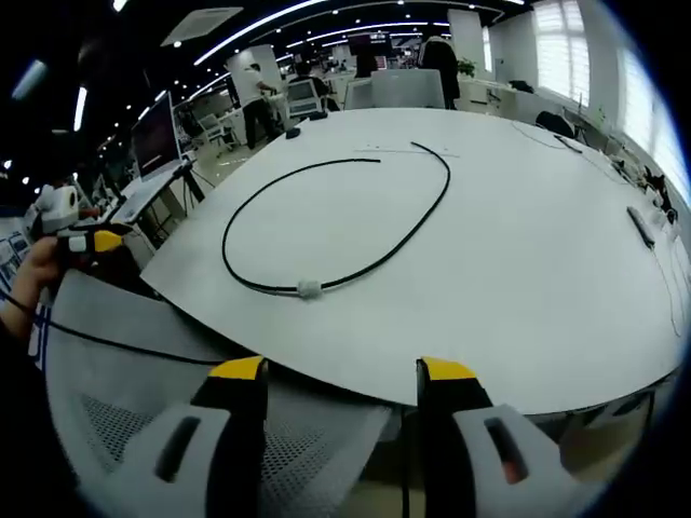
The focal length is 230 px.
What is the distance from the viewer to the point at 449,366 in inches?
3.65

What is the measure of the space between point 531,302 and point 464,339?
120 mm

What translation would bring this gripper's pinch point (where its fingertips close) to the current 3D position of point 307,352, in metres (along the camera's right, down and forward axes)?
(-0.051, 0.047, 0.132)

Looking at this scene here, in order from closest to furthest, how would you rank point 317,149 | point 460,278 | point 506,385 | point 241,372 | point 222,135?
point 241,372 → point 506,385 → point 460,278 → point 317,149 → point 222,135

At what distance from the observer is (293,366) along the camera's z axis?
0.25 m

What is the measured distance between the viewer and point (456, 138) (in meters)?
0.59

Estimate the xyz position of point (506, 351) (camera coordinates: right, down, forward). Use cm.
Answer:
(18.9, 10.5, 20.5)

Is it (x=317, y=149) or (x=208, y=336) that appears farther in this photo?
(x=317, y=149)

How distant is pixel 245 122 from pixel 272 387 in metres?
4.14

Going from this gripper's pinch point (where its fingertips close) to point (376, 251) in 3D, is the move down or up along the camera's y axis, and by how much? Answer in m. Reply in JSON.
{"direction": "up", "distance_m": 0.077}

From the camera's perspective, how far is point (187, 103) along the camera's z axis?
3.60 meters

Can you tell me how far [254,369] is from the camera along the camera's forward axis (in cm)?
9.3

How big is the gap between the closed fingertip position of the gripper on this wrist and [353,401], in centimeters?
12.7

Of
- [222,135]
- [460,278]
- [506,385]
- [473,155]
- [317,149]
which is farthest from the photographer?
[222,135]

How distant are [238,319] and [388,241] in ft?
0.85

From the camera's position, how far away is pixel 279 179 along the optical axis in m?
0.57

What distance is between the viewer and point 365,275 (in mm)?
316

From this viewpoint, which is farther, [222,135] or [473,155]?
[222,135]

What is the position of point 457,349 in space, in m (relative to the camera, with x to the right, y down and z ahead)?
(0.126, 0.099, 0.225)

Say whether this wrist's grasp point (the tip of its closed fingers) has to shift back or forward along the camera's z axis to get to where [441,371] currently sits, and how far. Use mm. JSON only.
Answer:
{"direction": "back", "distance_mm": 36}

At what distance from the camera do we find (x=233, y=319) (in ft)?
1.00

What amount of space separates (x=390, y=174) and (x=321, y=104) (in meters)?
2.73

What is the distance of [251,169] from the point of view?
2.245 feet

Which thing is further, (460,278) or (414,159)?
(414,159)

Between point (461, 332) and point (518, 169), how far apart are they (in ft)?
1.64

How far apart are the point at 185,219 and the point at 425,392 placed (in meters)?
0.74

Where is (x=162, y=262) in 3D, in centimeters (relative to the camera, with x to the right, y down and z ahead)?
(-47.4, 0.2, 45.0)
